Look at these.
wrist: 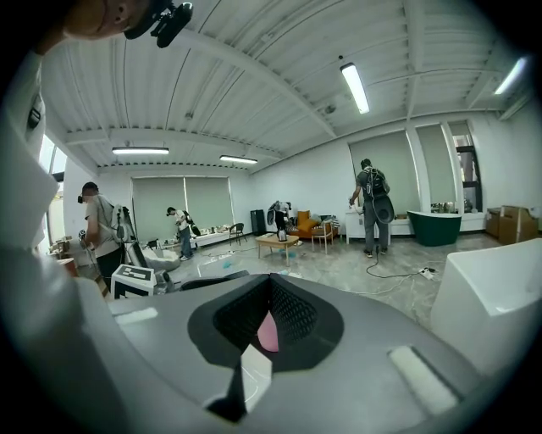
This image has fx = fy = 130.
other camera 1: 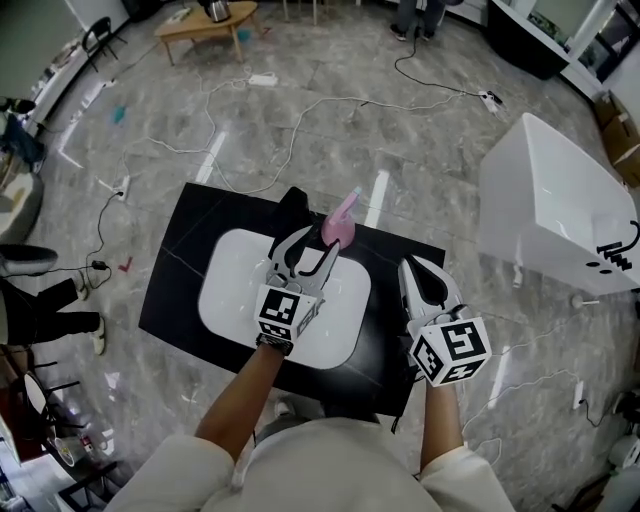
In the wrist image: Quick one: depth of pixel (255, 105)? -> approx. 190 cm
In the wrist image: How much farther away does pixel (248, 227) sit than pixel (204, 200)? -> approx. 113 cm
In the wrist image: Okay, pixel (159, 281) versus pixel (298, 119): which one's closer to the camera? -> pixel (159, 281)
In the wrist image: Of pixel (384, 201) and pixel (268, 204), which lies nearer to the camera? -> pixel (384, 201)
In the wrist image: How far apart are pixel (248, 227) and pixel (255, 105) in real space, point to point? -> approx. 459 cm
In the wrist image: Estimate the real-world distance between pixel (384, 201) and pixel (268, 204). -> approx. 403 cm
